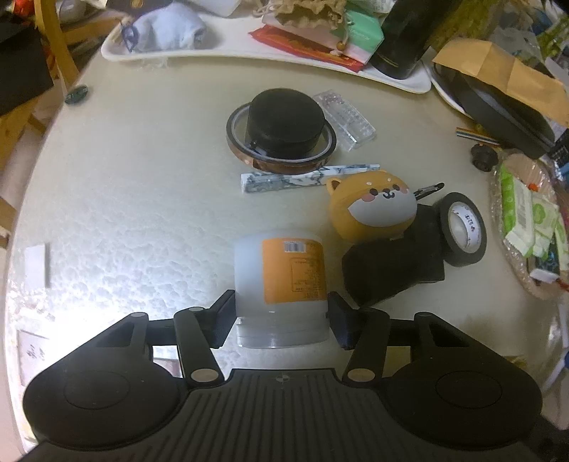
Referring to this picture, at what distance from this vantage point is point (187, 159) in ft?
0.650

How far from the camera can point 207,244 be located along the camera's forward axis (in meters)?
0.183

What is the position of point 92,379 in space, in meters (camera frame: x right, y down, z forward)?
(-0.050, 0.037, 0.049)

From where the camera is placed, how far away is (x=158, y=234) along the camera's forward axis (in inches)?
7.03

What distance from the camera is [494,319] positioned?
21.2 cm

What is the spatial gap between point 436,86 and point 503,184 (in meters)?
0.159

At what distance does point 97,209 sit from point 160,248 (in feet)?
0.224

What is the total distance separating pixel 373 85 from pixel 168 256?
287 millimetres

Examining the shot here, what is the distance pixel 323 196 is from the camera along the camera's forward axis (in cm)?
20.9

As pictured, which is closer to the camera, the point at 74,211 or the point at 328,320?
the point at 328,320

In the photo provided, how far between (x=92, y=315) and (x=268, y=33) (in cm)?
33.7

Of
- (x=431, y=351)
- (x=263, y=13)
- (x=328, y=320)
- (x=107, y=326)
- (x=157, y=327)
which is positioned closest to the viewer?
(x=431, y=351)

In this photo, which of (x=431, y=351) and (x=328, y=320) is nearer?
(x=431, y=351)

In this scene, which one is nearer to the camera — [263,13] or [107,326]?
[107,326]

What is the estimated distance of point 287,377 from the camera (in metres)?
0.061

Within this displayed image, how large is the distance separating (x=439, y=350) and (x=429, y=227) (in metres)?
0.164

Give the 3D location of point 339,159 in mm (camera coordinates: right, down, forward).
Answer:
(50, -69, 223)

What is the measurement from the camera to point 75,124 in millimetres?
188

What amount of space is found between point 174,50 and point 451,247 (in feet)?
1.085

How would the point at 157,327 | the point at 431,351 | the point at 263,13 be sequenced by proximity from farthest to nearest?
the point at 263,13 > the point at 157,327 > the point at 431,351

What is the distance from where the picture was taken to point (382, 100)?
26.0 cm

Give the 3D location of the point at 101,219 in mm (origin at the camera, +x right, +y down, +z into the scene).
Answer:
(-142, -14, 172)

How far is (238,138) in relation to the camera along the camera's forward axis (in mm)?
198
